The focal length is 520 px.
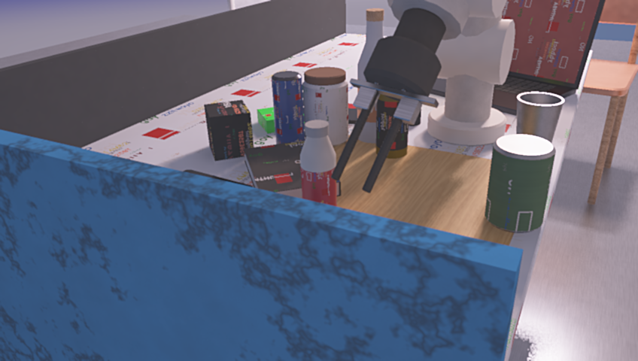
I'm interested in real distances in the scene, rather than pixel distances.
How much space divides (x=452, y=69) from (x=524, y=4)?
48.9cm

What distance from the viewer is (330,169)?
66.8 cm

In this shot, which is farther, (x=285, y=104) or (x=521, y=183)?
(x=285, y=104)

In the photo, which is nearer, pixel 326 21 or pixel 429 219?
pixel 429 219

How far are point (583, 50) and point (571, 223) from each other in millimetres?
924

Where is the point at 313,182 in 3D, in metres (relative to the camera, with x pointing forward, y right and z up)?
(0.670, -0.007, -0.002)

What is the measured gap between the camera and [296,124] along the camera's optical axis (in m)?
0.92

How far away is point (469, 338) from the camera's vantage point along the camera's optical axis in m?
0.27

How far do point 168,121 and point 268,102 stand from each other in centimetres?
22.9

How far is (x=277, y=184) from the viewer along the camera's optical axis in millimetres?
768

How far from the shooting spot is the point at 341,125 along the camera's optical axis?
93.5 centimetres

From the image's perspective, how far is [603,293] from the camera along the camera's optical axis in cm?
154.7

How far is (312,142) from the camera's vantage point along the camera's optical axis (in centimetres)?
65.5

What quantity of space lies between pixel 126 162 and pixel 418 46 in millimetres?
318

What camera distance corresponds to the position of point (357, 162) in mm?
887

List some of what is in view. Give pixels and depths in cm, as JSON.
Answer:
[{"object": "bottle", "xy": [318, 165], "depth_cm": 65.8}, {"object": "box", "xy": [229, 128], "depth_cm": 89.3}, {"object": "jar", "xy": [327, 101], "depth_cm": 90.3}, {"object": "can", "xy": [519, 183], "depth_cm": 64.0}]

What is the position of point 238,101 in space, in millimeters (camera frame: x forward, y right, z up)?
(948, -147, 144)

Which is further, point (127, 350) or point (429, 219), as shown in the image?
point (429, 219)
